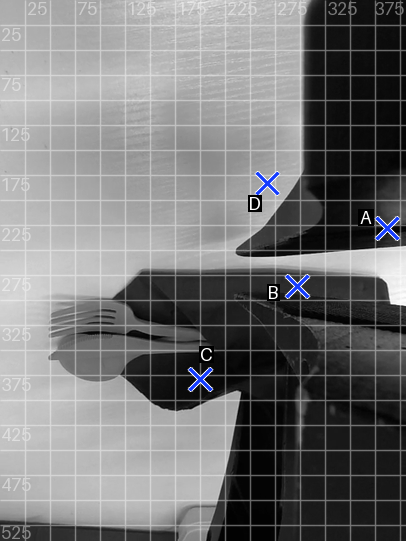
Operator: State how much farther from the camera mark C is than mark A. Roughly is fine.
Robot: approximately 0.15 metres
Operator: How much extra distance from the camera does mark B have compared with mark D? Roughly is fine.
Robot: approximately 0.03 metres
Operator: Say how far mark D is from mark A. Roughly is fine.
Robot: approximately 0.12 metres
